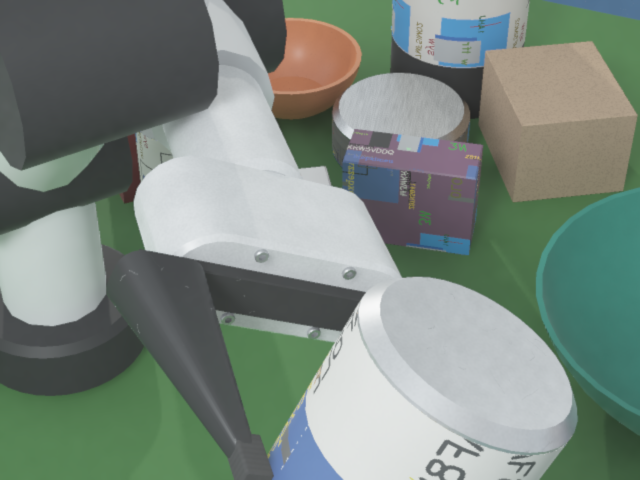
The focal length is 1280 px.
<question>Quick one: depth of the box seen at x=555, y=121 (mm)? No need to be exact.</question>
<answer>736</answer>
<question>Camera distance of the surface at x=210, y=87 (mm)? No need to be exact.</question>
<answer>466</answer>
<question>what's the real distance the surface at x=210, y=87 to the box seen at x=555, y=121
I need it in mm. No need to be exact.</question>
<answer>322</answer>
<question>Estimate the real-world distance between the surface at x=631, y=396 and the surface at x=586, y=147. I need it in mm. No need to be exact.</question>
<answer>172</answer>
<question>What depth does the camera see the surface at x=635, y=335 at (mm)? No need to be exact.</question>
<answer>677</answer>
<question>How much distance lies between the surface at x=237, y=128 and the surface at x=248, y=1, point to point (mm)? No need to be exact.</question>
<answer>99</answer>
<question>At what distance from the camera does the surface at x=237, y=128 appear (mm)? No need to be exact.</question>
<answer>472</answer>
